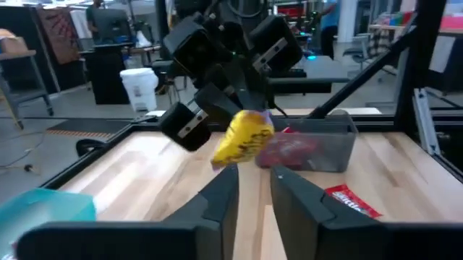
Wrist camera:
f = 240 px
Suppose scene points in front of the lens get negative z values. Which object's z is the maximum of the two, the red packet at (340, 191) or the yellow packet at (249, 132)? The yellow packet
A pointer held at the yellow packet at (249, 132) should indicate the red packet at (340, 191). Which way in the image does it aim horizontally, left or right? Right
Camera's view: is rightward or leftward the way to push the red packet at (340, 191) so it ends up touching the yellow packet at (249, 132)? Leftward
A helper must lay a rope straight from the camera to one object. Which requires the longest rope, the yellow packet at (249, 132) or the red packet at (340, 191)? The red packet
